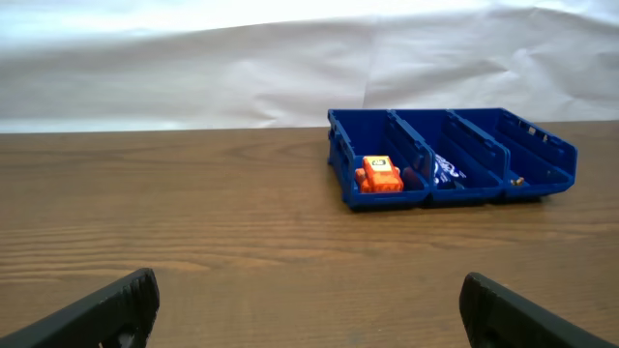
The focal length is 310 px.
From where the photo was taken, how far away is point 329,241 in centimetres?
35.3

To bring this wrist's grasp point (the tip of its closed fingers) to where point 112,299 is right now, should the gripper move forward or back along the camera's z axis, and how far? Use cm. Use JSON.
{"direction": "back", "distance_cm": 1.7}

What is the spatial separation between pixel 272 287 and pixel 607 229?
0.42 meters

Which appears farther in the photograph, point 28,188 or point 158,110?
point 158,110

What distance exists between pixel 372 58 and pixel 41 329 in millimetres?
588

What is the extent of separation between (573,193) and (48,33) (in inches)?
33.09

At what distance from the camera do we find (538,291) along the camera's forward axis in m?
0.30

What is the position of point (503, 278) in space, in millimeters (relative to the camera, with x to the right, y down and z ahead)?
(202, 105, 313)

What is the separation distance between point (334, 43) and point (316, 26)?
0.135 feet

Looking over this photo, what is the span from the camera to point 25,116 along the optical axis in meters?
0.56

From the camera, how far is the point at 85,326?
0.07 metres

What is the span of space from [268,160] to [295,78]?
171 millimetres

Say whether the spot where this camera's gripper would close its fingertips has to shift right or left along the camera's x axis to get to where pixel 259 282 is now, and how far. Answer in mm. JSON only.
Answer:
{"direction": "left", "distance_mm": 42}

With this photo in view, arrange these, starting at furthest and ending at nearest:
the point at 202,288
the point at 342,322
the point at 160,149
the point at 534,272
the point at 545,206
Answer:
the point at 160,149
the point at 545,206
the point at 534,272
the point at 202,288
the point at 342,322

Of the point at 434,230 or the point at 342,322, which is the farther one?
the point at 434,230

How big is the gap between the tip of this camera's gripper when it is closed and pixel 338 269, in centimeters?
23.3

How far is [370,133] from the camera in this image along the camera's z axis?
0.50m

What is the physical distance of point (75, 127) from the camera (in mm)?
578

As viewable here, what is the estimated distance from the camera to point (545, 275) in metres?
0.32

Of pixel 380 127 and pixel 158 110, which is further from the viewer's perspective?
pixel 158 110

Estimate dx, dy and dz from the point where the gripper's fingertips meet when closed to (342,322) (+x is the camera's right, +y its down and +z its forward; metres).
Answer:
(0.034, 0.091, 0.172)

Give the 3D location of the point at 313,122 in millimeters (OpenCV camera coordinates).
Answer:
(22, -104, 621)

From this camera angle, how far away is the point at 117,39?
51.1 cm

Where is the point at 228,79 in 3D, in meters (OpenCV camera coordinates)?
(-0.133, -0.171, 0.562)

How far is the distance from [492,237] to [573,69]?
513mm

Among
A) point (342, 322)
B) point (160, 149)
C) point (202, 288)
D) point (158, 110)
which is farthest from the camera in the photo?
point (158, 110)

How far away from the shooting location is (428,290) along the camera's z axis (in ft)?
0.98
